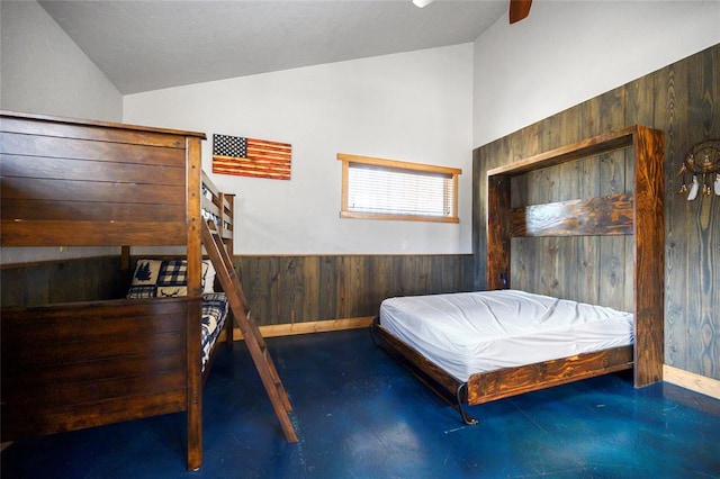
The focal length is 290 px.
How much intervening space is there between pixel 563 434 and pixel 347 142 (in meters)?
3.44

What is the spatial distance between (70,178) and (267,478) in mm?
1614

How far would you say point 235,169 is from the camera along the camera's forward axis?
325cm

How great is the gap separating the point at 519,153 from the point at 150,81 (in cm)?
429

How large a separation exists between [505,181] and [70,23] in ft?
14.5

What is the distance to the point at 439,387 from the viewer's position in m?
2.17

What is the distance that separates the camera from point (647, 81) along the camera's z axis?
246 cm

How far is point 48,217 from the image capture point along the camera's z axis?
1223 mm

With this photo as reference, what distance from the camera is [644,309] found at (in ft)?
7.30

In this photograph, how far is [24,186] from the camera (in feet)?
3.93

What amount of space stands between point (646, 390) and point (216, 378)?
10.9 feet

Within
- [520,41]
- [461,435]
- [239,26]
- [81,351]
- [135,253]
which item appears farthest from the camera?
[520,41]

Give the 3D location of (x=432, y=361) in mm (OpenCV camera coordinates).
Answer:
(519, 873, 2039)

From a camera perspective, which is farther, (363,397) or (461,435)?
(363,397)

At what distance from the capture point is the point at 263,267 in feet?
11.0

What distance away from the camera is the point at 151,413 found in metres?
1.36

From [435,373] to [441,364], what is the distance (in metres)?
0.08

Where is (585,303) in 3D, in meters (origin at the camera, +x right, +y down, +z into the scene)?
(2.38, 0.67, 3.01)

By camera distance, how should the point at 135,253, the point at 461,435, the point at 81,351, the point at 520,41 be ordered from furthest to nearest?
1. the point at 520,41
2. the point at 135,253
3. the point at 461,435
4. the point at 81,351

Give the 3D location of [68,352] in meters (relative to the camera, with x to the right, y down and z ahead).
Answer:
(-1.29, 0.50, 1.26)

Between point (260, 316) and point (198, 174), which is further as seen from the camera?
point (260, 316)

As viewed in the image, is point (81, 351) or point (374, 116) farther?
point (374, 116)

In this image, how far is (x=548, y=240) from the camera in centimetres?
340
